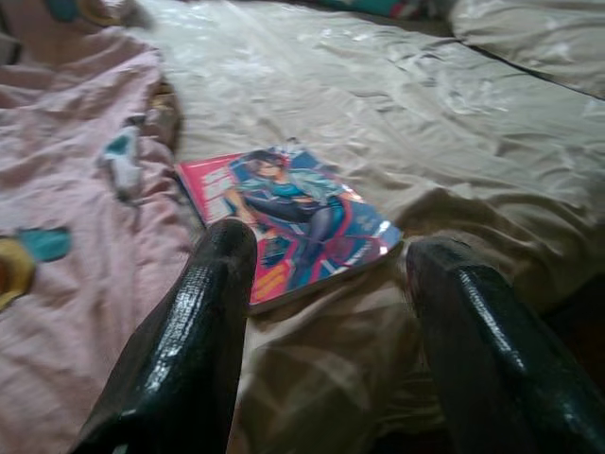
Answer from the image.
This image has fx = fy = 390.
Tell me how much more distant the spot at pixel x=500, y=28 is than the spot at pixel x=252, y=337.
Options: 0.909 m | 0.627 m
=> 0.627 m
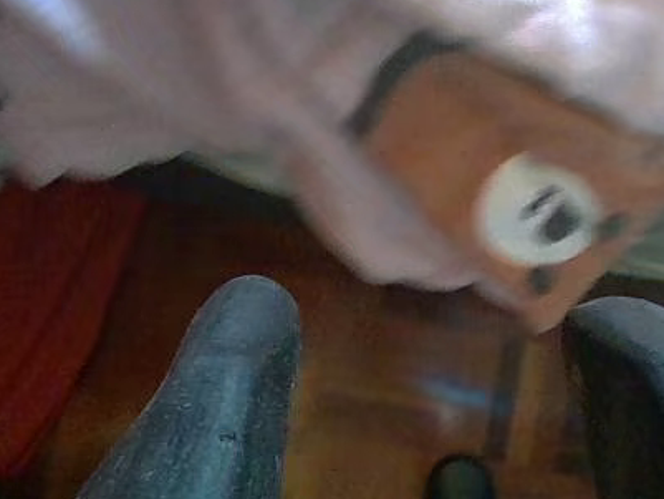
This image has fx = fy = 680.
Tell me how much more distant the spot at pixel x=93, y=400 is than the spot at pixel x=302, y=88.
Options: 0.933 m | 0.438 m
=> 0.438 m
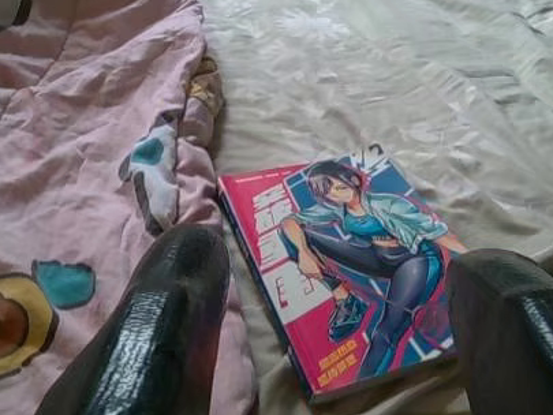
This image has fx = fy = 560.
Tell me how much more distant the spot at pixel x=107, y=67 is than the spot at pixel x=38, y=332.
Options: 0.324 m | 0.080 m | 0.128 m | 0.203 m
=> 0.203 m
